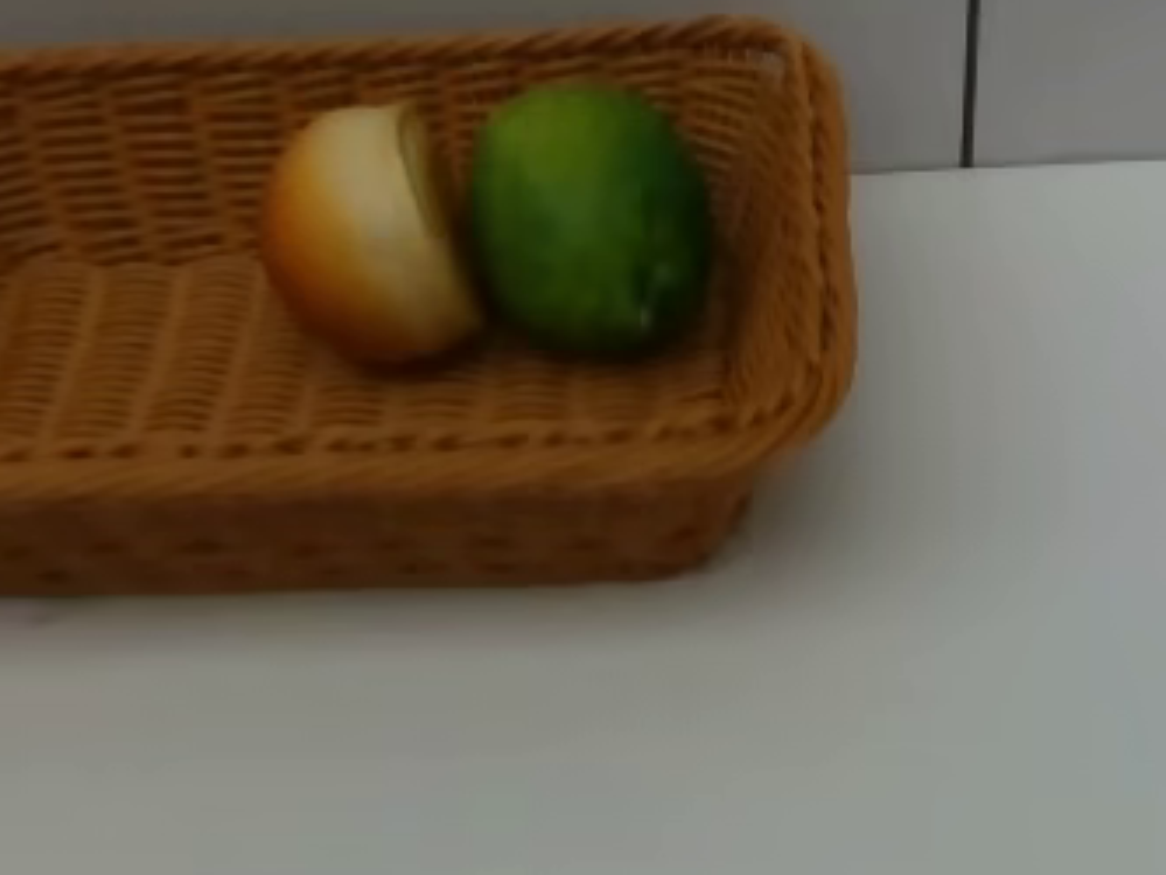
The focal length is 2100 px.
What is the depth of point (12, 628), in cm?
52.0
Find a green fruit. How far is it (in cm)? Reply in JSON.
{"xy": [590, 197], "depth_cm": 52.2}
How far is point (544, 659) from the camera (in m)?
0.498
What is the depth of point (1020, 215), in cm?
61.0
